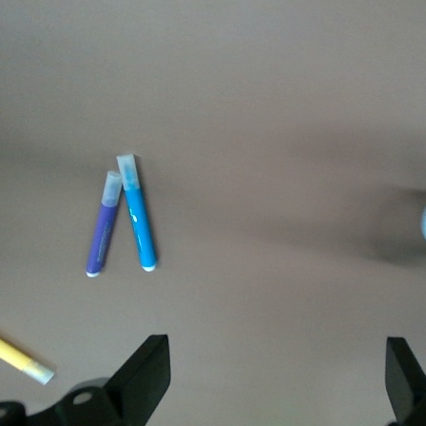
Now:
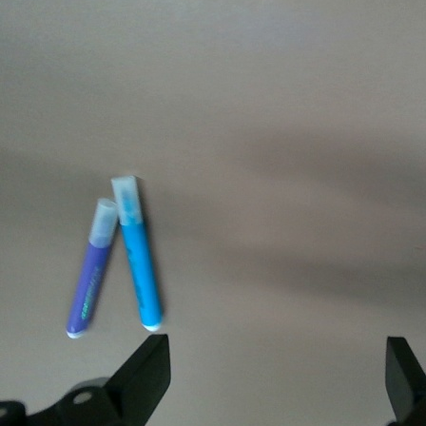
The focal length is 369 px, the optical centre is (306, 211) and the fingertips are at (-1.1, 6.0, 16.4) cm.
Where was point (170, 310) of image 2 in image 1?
[162, 256]
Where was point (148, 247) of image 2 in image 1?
[145, 207]
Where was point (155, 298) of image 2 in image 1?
[151, 246]
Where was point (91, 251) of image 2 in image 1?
[103, 210]
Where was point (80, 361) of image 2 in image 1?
[96, 294]
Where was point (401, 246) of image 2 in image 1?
[334, 206]
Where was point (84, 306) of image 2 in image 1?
[98, 252]
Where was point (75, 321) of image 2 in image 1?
[92, 264]
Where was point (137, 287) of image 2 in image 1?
[137, 238]
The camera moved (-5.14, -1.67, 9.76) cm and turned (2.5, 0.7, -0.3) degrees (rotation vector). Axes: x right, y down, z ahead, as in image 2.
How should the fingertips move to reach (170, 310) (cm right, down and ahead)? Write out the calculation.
Match in image 1: (162, 256)
Lens distortion: small
With the camera's turn undone = (162, 256) rotated by (-2.5, -0.7, 0.3) degrees = (156, 272)
Parallax in y = 272 - 310 = -38 px
Pixels from centre = 272 - 211 = 61 px
Depth = (focal length · move down - pixels from centre · move ahead) / parallax = (369 · (-1.67) - 61 · 9.76) / (-38) = (-616.23 - 595.36) / (-38) = -1211.59 / (-38) = 31.9 cm
Right of the camera = (x - centre x) · depth / focal length = (170 - 306) · 31.9 / 369 = -11.8 cm
Down from the camera = (y - centre y) · depth / focal length = (310 - 211) · 31.9 / 369 = 8.6 cm
From the fingertips = (right, down, depth) - fingertips = (-11.8, 8.6, 31.9) - (-1.1, 6.0, 16.4) = (-10.7, 2.6, 15.5) cm
If I closed now, would that point be between the fingertips? no
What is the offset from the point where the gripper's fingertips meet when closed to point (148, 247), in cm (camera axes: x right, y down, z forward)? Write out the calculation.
Match in image 1: (145, 207)
Lens distortion: small
With the camera's turn undone = (145, 207) rotated by (-2.5, -0.7, 0.3) degrees = (140, 222)
Parallax in y = 222 - 247 = -25 px
Pixels from centre = 222 - 211 = 11 px
Depth = (focal length · move down - pixels from centre · move ahead) / parallax = (369 · (-1.67) - 11 · 9.76) / (-25) = (-616.23 - 107.36) / (-25) = -723.59 / (-25) = 28.9 cm
Right of the camera = (x - centre x) · depth / focal length = (148 - 306) · 28.9 / 369 = -12.4 cm
Down from the camera = (y - centre y) · depth / focal length = (247 - 211) · 28.9 / 369 = 2.8 cm
From the fingertips = (right, down, depth) - fingertips = (-12.4, 2.8, 28.9) - (-1.1, 6.0, 16.4) = (-11.3, -3.2, 12.5) cm
If I closed now, would that point be between the fingertips? no
